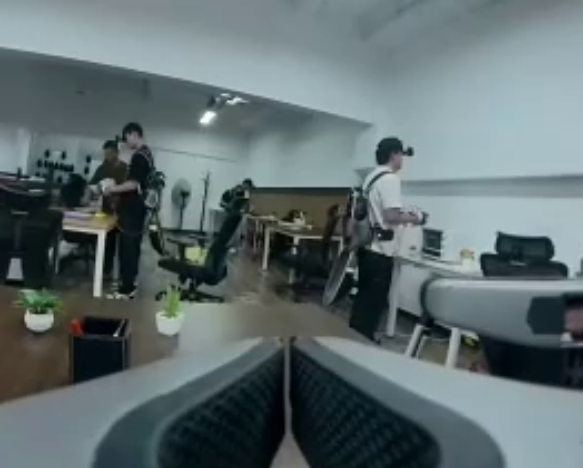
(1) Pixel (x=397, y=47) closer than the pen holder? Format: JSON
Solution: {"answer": false}
